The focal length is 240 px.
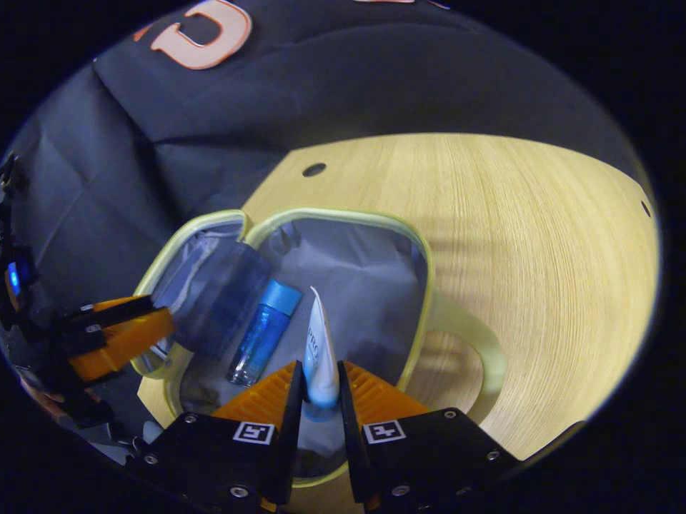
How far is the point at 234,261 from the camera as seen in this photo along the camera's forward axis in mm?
239

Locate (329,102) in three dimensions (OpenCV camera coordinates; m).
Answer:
(-0.014, -0.345, 0.354)

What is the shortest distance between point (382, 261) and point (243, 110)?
488 millimetres

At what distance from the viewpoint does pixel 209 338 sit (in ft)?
0.666

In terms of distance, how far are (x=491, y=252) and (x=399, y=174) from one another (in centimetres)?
20.9

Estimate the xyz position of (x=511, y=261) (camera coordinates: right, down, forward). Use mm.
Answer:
(195, 4, 211)

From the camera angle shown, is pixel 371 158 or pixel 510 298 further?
pixel 371 158

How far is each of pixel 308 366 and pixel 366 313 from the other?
117 mm

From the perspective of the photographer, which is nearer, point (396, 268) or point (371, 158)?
point (396, 268)

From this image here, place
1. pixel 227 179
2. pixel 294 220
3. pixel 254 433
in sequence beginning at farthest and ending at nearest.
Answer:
pixel 227 179, pixel 294 220, pixel 254 433

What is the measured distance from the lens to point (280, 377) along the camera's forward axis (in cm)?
11.1

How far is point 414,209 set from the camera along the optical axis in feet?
0.988

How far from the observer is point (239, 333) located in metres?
0.232

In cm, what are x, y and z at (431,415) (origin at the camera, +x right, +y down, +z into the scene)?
(3.8, 6.9, 6.5)

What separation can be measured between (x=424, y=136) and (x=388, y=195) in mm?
214

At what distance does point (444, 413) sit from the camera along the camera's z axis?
0.210 ft

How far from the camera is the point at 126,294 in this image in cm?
48.6

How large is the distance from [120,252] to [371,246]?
25.41 inches

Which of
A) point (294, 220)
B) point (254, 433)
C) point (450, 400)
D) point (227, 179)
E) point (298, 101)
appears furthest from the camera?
point (227, 179)

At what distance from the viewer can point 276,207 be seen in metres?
0.414

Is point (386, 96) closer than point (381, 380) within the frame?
No

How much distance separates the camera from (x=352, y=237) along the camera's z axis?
24.2 cm

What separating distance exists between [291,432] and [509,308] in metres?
0.227
